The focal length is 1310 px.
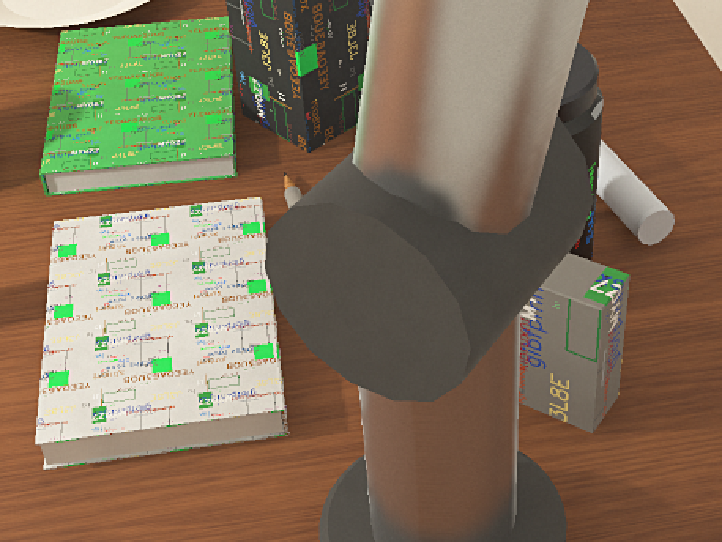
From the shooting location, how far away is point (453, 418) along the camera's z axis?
0.49 meters

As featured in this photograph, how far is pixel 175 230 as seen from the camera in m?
0.77

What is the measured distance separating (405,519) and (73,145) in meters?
0.41

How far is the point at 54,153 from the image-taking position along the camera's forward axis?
840mm

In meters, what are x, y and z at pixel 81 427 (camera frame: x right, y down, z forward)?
(-0.138, 0.077, 0.655)

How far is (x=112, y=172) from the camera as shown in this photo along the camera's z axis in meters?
0.83

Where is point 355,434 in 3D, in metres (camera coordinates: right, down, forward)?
(-0.003, 0.083, 0.666)

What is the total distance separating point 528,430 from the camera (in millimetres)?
659

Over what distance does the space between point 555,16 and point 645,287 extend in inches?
15.34

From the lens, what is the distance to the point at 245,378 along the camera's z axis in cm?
67.4

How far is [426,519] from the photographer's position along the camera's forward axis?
0.53 meters

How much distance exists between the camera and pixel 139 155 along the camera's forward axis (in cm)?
83.3

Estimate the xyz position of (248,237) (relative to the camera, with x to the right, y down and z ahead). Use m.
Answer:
(-0.065, -0.020, 0.762)

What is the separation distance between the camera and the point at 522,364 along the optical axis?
0.65m
